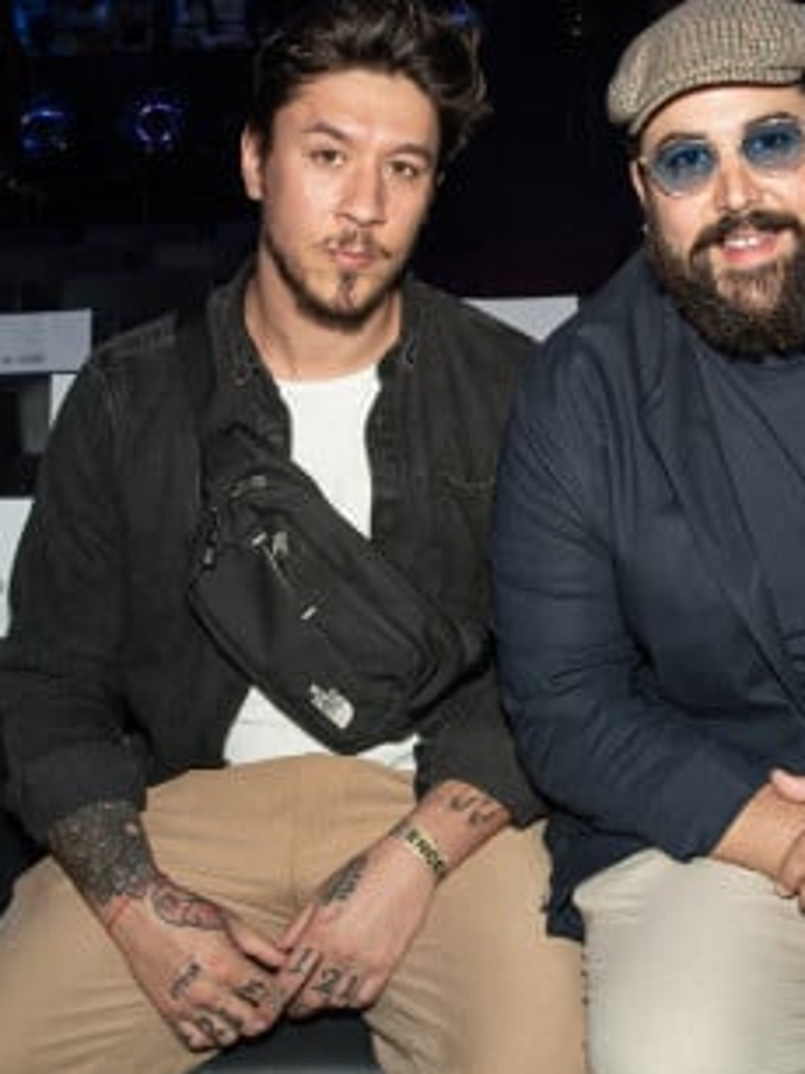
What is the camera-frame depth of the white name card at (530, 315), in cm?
412.9
